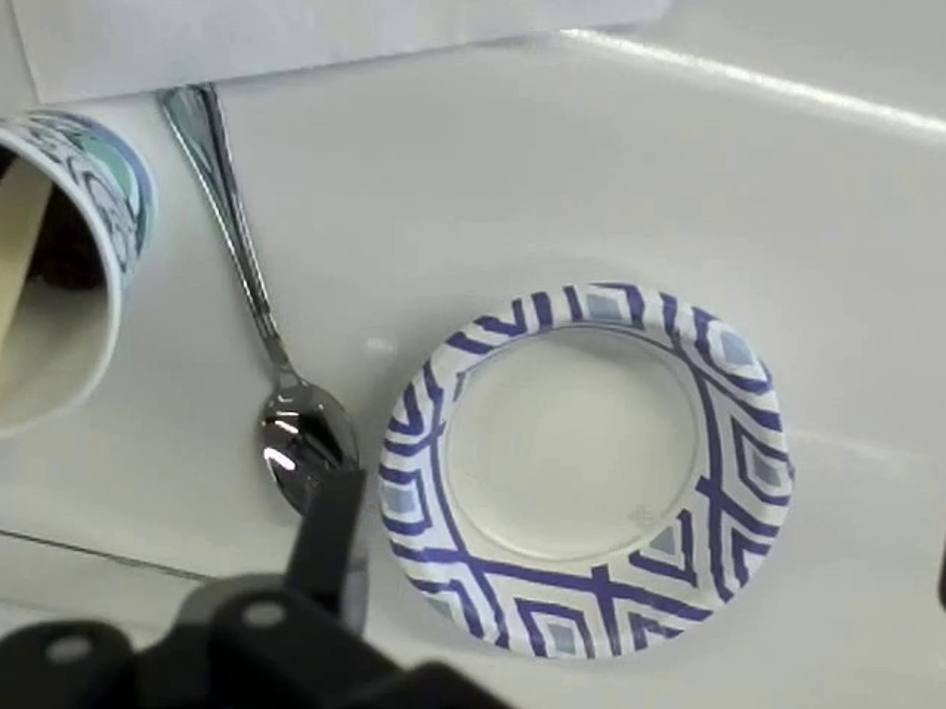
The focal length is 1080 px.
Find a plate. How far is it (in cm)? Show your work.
Pixel: (583, 473)
Edges: (383, 517), (783, 427)
Size in pixels = √((783 - 383)² + (517 - 427)²) = 410 px
Actual size ≈ 14.8 cm
Distance from the camera = focal length · actual size / size in pixels = 1080 · 14.8 / 410 = 39.0 cm
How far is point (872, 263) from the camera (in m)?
0.40
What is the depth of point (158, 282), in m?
0.39
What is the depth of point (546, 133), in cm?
37.6
